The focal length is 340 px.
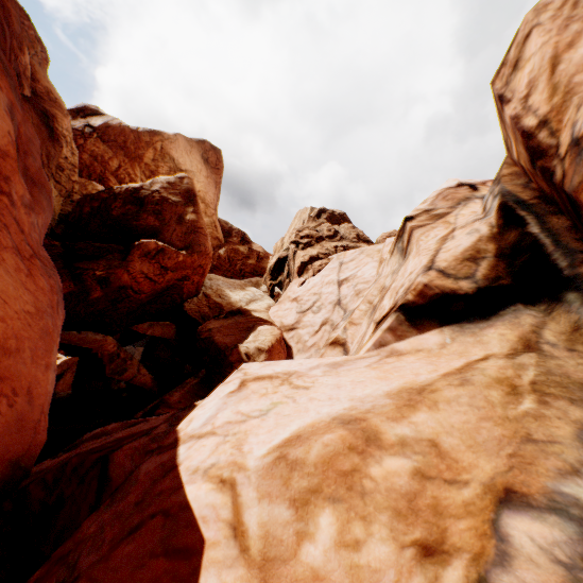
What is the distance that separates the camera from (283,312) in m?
26.9

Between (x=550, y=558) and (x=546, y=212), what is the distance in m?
6.02

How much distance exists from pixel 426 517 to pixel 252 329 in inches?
836

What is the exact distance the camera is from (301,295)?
2722 centimetres

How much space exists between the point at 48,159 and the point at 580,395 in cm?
2993

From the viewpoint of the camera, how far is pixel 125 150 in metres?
36.6

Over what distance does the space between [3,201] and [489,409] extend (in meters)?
10.3

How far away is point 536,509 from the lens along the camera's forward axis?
3527mm

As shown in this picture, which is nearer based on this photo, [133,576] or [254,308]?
[133,576]

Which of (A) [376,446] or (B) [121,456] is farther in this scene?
(B) [121,456]

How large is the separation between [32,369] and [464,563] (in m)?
9.02

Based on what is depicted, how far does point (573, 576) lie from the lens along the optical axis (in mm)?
3072

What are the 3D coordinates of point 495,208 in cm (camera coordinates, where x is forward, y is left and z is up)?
(750, -450, 183)

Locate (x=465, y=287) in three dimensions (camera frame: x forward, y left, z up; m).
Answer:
(6.56, -3.37, 0.08)

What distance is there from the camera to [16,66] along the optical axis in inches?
804

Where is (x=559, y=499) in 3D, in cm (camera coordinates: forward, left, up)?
(358, -283, -220)

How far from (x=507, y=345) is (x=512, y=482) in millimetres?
2458

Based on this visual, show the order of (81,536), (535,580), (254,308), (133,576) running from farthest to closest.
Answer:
(254,308) → (81,536) → (133,576) → (535,580)

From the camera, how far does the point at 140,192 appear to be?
25526 millimetres

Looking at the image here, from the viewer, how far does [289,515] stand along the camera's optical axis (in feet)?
12.1

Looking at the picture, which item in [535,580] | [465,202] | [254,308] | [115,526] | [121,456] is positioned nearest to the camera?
[535,580]

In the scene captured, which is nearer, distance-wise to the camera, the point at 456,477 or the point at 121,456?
the point at 456,477

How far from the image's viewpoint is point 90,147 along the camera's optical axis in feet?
117
